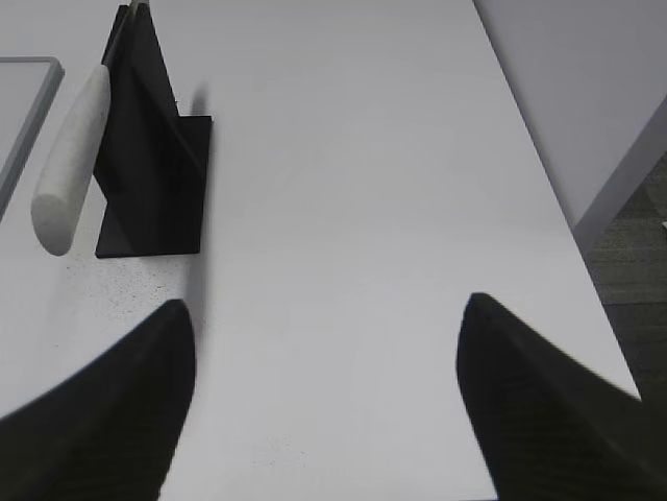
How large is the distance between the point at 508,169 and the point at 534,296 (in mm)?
128

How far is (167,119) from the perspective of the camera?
1.293 ft

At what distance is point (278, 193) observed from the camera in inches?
17.45

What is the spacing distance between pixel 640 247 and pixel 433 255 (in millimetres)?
1071

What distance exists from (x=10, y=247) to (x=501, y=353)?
1.382ft

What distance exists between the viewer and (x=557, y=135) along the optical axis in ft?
1.47

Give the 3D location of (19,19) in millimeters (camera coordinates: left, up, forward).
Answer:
(358, 239, 582)

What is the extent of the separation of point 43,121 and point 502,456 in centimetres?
52.1

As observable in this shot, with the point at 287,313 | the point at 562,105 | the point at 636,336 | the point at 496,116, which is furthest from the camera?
the point at 636,336

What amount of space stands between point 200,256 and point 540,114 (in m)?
0.33

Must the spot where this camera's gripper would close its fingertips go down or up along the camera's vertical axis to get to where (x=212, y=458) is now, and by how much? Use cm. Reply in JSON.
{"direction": "down", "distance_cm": 11.5}

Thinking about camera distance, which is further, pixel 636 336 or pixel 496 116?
pixel 636 336

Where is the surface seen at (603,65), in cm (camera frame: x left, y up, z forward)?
(-19.4, 12.0, 37.3)

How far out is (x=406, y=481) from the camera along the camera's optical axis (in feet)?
1.03

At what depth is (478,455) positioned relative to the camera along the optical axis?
32.4 centimetres

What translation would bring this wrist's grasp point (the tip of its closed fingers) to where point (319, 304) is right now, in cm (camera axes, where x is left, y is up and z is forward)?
(1.1, -2.9, 26.1)

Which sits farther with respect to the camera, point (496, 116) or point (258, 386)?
point (496, 116)

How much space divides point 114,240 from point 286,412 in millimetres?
194

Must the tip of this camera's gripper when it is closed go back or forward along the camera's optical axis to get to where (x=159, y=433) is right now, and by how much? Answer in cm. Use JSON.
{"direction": "back", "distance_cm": 2.3}

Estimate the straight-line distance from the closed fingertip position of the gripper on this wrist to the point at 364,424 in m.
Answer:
0.23

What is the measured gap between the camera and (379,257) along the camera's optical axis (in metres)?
0.41

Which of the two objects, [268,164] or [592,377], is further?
[268,164]

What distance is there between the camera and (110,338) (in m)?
0.36

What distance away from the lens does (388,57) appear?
0.56m

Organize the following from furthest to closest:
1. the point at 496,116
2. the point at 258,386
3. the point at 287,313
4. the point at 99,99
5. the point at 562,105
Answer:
the point at 496,116 → the point at 562,105 → the point at 287,313 → the point at 258,386 → the point at 99,99

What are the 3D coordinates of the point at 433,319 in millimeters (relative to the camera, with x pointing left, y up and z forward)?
(-72, -65, 376)

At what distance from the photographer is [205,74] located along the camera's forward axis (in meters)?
0.53
